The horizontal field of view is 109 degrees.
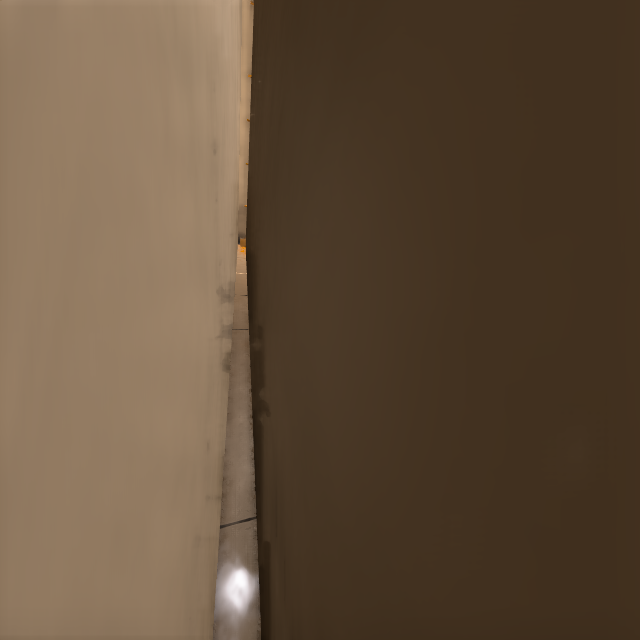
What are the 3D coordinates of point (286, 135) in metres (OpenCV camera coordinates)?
(-0.052, -0.285, 0.351)

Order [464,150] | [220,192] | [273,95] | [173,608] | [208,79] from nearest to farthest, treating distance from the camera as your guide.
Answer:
1. [464,150]
2. [173,608]
3. [208,79]
4. [220,192]
5. [273,95]

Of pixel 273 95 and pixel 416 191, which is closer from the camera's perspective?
pixel 416 191

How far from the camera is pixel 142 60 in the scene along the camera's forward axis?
8.8cm

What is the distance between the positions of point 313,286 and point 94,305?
0.510 ft

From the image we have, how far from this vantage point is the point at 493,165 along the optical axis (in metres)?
0.060

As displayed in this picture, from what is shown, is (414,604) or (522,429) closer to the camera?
(522,429)

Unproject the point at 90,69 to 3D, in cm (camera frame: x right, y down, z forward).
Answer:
(-5.9, -6.4, 5.8)

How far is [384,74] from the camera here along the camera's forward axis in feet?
0.356

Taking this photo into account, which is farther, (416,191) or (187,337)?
(187,337)

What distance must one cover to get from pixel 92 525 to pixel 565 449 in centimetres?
11.9

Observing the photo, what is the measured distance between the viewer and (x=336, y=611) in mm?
144

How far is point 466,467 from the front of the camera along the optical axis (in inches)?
2.58

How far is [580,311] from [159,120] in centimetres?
16.9

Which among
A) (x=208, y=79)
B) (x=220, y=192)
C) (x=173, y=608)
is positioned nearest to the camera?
(x=173, y=608)

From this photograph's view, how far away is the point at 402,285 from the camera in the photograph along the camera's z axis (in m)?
0.093

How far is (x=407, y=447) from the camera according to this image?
8.8 cm

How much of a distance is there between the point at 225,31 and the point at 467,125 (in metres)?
0.665

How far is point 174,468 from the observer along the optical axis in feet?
0.487

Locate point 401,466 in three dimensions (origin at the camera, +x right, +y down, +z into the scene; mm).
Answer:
(33, 59, 91)

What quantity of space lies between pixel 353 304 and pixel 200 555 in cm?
36.8

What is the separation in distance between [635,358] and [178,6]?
0.251m

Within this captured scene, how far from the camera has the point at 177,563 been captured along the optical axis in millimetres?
163
